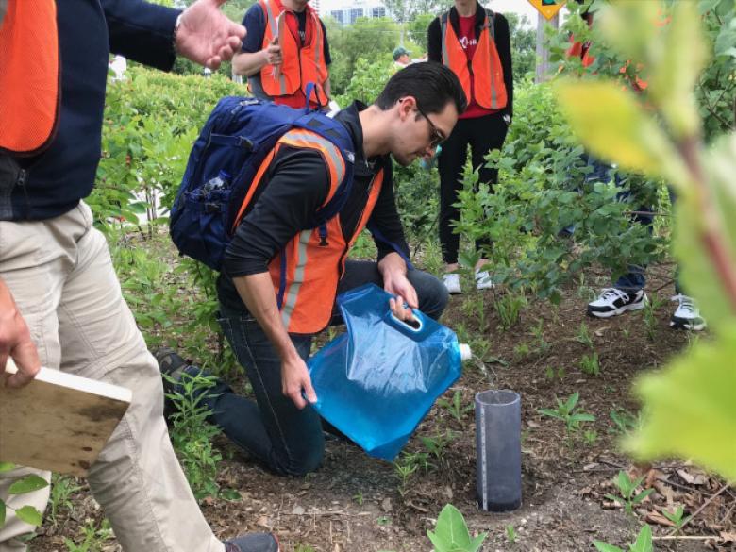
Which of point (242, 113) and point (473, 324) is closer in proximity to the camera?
point (242, 113)

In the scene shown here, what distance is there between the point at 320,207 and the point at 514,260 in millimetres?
1892

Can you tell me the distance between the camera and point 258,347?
253 centimetres

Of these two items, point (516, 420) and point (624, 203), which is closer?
point (516, 420)

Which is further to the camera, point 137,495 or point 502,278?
point 502,278

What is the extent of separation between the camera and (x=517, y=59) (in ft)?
71.4

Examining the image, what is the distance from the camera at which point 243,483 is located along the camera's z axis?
2604mm

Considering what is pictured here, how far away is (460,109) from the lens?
2.65m

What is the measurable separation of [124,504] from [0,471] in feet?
1.17

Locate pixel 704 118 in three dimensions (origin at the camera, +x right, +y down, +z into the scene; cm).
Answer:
(95, -44, 216)

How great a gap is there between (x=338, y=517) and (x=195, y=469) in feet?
1.52

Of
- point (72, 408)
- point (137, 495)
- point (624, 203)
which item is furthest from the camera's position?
point (624, 203)

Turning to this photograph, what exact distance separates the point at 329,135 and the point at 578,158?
1045 mm

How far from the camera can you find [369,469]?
270 cm

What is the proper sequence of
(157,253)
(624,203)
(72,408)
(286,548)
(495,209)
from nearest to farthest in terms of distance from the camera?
(72,408)
(286,548)
(624,203)
(495,209)
(157,253)

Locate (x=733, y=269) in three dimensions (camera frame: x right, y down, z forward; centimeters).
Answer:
(10, 0, 20)

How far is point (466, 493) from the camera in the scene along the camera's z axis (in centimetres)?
254

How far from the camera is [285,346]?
2.28 m

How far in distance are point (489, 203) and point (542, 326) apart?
0.69m

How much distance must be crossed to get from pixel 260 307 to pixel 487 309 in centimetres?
192

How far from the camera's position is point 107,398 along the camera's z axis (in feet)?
4.03

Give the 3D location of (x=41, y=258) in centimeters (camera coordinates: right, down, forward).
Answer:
(-63, -3, 148)

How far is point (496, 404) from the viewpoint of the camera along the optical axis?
2.36m
